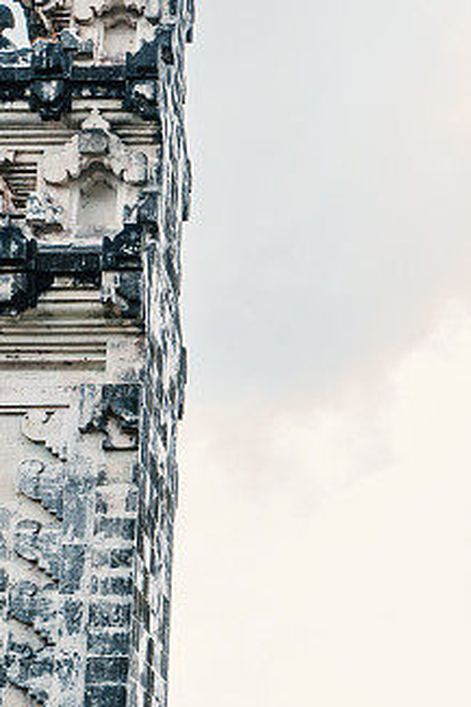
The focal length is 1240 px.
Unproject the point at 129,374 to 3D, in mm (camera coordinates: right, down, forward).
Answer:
(-823, 175, 9825)

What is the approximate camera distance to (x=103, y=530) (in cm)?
935

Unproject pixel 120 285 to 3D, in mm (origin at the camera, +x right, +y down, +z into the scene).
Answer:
(-878, -503, 9836)

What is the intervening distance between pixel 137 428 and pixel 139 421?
2.2 inches

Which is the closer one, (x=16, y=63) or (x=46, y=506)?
(x=46, y=506)

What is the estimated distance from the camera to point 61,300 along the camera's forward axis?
9.97 meters

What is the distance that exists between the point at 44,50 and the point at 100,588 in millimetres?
4756

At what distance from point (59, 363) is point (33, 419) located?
51 cm

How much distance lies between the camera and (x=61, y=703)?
885cm

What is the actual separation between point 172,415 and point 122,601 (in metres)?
2.38

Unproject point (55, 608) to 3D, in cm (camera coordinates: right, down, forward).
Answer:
(-134, 189, 915)

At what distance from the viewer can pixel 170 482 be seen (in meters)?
10.8

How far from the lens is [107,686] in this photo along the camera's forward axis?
877 centimetres

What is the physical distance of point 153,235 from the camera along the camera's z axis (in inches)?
403

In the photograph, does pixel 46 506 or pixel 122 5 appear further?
pixel 122 5

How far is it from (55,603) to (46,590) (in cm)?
13

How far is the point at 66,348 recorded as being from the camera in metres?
10.0

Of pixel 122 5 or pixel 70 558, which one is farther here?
pixel 122 5

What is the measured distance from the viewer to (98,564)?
9209 millimetres

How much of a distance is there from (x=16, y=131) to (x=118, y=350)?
2.52 metres

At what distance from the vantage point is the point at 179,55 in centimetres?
1190
